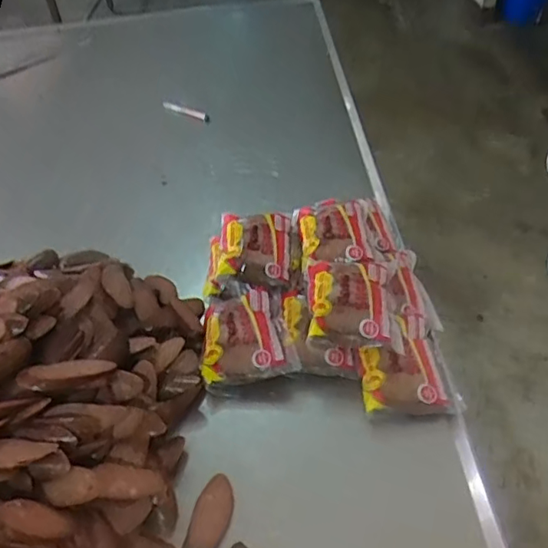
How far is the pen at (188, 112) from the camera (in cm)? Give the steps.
Edges: (162, 103), (209, 118)
Actual span across the line of sight ≈ 10.6 cm
Span in pixels = √((209 - 162)² + (118 - 103)²) = 49 px
Focal length ≈ 560 px
Depth = focal length · actual span / span in pixels = 560 · 10.6 / 49 = 121.1 cm
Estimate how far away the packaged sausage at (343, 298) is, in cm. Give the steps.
Edges: (307, 301), (388, 301)
Actual span across the line of sight ≈ 10.3 cm
Span in pixels = 388 - 307 = 81 px
Depth = focal length · actual span / span in pixels = 560 · 10.3 / 81 = 71.2 cm
